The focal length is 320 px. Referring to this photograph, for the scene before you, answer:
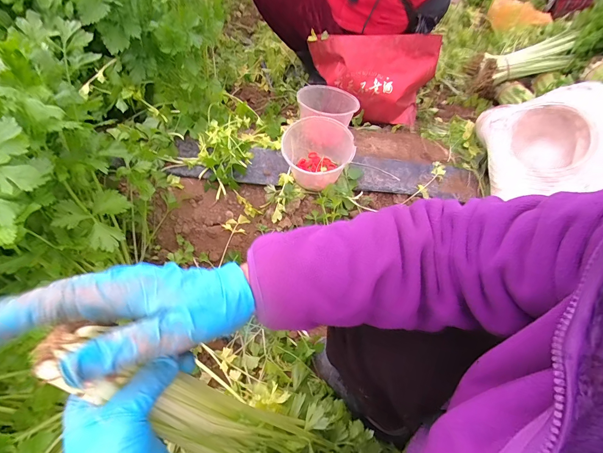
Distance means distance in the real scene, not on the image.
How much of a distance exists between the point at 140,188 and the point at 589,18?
1.721m

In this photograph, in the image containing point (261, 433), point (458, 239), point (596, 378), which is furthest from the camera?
point (261, 433)

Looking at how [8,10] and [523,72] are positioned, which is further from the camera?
[523,72]

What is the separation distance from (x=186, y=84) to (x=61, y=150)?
32.4cm

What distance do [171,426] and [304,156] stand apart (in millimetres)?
683

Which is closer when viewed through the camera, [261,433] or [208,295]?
[208,295]

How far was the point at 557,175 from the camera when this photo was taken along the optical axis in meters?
0.733

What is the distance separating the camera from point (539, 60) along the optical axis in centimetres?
126.4

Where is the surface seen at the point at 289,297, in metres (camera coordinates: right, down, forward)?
(-0.009, 0.055, 0.243)

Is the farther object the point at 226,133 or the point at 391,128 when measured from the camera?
the point at 391,128

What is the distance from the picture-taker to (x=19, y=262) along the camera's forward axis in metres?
0.431

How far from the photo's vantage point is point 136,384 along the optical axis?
20.7 cm

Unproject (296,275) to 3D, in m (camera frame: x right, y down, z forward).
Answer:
(-0.003, 0.038, 0.245)

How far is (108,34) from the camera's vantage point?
0.648 metres

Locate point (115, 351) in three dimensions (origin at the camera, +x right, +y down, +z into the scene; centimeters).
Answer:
(-10.6, 7.1, 18.2)

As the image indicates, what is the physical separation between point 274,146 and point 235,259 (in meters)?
0.306

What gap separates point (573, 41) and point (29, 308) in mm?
1741

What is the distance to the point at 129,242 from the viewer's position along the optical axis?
714mm

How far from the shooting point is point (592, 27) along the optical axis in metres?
1.196

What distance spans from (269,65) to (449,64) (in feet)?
2.781

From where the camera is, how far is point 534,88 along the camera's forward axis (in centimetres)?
124.7

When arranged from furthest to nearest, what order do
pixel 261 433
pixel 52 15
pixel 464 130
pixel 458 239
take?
1. pixel 464 130
2. pixel 52 15
3. pixel 261 433
4. pixel 458 239

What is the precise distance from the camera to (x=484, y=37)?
192.2 cm
